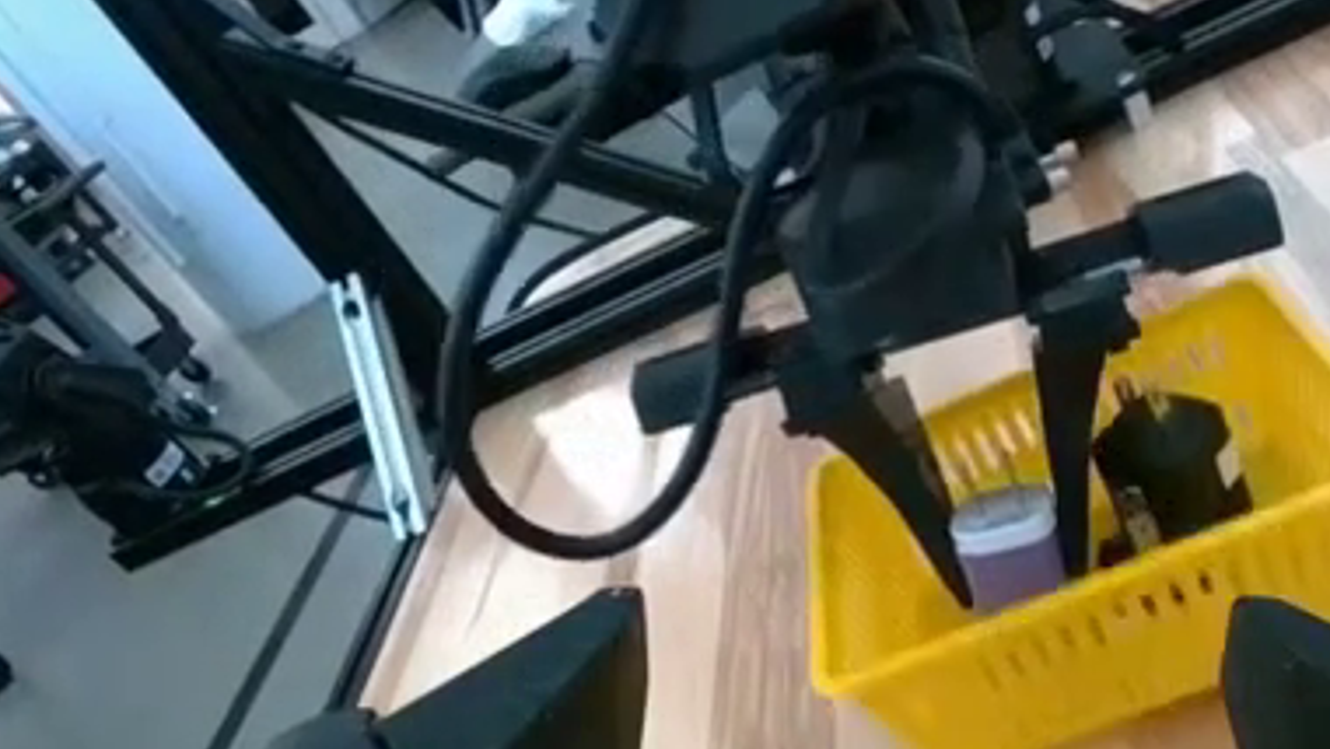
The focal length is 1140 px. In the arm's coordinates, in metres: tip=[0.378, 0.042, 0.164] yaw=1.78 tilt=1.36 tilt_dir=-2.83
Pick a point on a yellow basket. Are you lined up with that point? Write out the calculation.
Yellow basket: pixel (992, 687)
Going straight down, the gripper lands: below the image
Gap right in the image: about -0.034 m
Gap up in the image: about 0.126 m
Image right, in the arm's axes = (cos(yaw), sin(yaw)) = (cos(1.78), sin(1.78)) = (-0.208, 0.978)
Image up, in the arm's axes = (-sin(yaw), cos(yaw)) = (-0.978, -0.208)
Move = gap right * image right + gap up * image up = -0.034 * (-0.208, 0.978) + 0.126 * (-0.978, -0.208) = (-0.116, -0.059) m
New position = tip + move = (0.378, 0.042) + (-0.116, -0.059) = (0.262, -0.017) m
Distance to move = sqrt((-0.116)^2 + (-0.059)^2) = 0.130 m
Lined up (within 0.02 m)? 0.130 >= 0.02, so no
